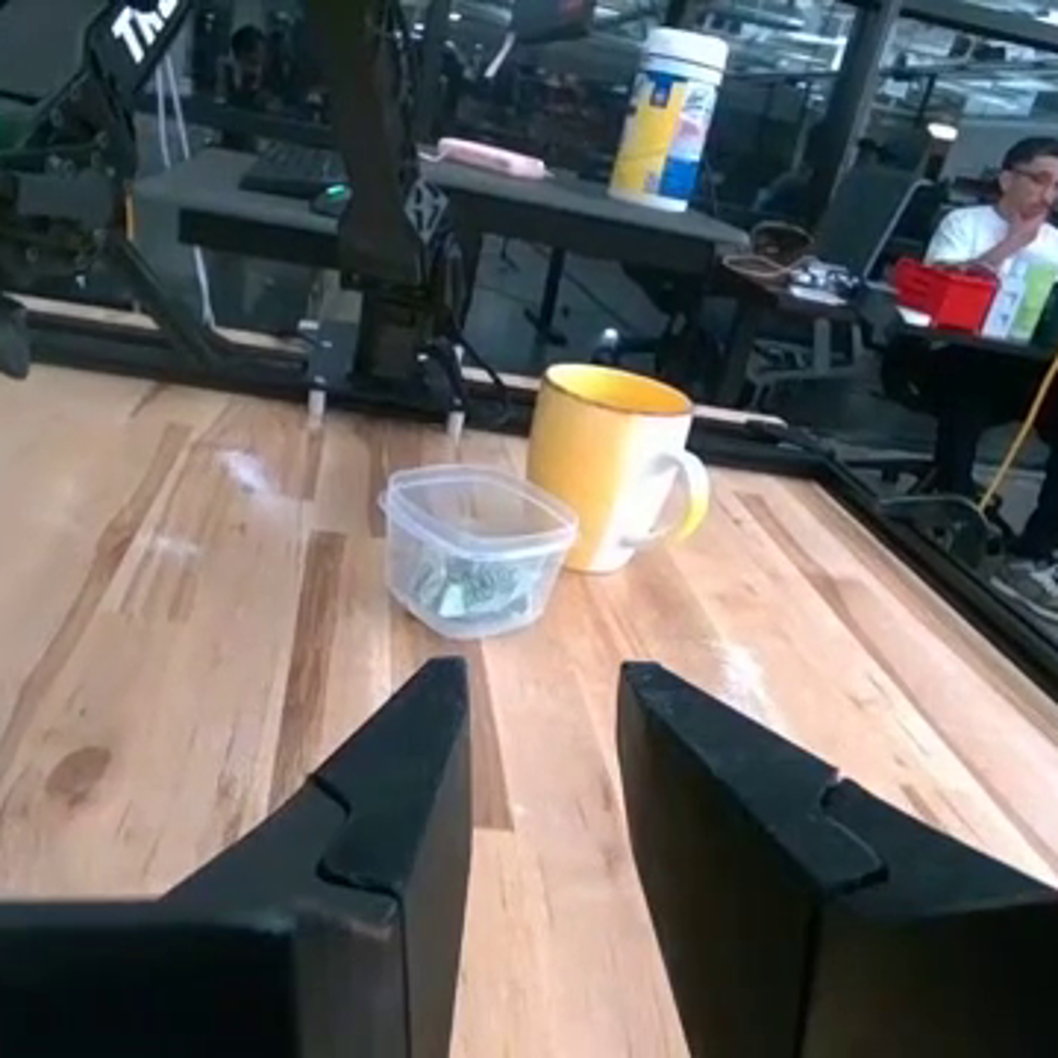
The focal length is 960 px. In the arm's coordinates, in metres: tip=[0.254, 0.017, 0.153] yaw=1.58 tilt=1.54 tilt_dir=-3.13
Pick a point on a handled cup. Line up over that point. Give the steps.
Handled cup: pixel (612, 465)
Where the gripper would land: below the picture
Offset right in the picture ~ 0.084 m
Offset up in the picture ~ 0.391 m
Picture right, in the arm's axes = (cos(yaw), sin(yaw)) = (cos(1.58), sin(1.58)) = (-0.009, 1.000)
Picture up, in the arm's axes = (-sin(yaw), cos(yaw)) = (-1.000, -0.009)
Move = offset right * picture right + offset up * picture up = 0.084 * (-0.009, 1.000) + 0.391 * (-1.000, -0.009) = (-0.392, 0.080) m
New position = tip + move = (0.254, 0.017) + (-0.392, 0.080) = (-0.138, 0.097) m
Length of the move = sqrt((-0.392)**2 + 0.080**2) = 0.400 m
Lined up already (within 0.02 m)? 0.400 >= 0.02, so no
